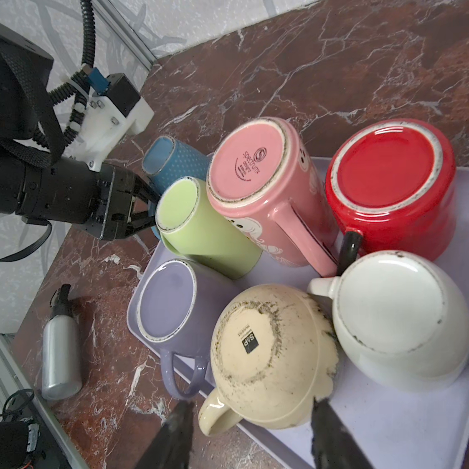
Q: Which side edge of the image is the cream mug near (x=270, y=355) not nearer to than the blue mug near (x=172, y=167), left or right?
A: left
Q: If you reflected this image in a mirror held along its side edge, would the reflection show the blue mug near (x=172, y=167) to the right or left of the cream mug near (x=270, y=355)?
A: right
